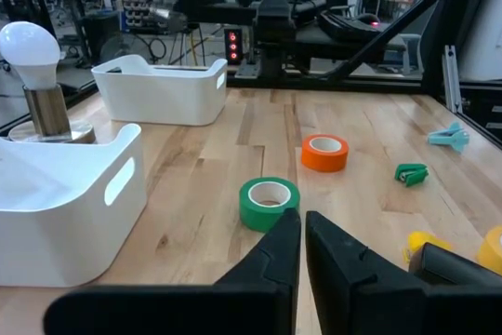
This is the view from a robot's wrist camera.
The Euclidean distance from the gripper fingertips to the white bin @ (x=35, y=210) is 0.172 m.
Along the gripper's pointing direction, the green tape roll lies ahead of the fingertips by 0.196 m.
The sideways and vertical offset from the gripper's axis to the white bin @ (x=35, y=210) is 0.156 m to the left and 0.029 m down.
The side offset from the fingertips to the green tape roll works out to 0.017 m to the left.
